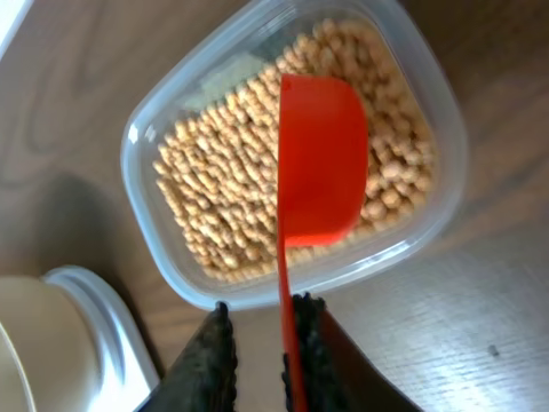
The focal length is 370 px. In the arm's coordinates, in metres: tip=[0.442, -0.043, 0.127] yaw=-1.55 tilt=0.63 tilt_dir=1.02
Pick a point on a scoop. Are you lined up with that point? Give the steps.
Scoop: pixel (323, 124)
Where the gripper would land if it went straight down: (342, 274)
Error right in the picture ≈ -0.003 m
Error up in the picture ≈ 0.059 m
Picture right, in the arm's axes = (cos(yaw), sin(yaw)) = (cos(-1.55), sin(-1.55)) = (0.021, -1.000)
Picture up, in the arm's axes = (-sin(yaw), cos(yaw)) = (1.000, 0.021)
Move = error right × picture right + error up × picture up = -0.003 × (0.021, -1.000) + 0.059 × (1.000, 0.021) = (0.059, 0.004) m
Goal = tip + move = (0.442, -0.043) + (0.059, 0.004) = (0.501, -0.039) m
Distance to move = √(0.059² + 0.004²) = 0.059 m
Lined up (within 0.02 m)? 0.059 ≥ 0.02, so no
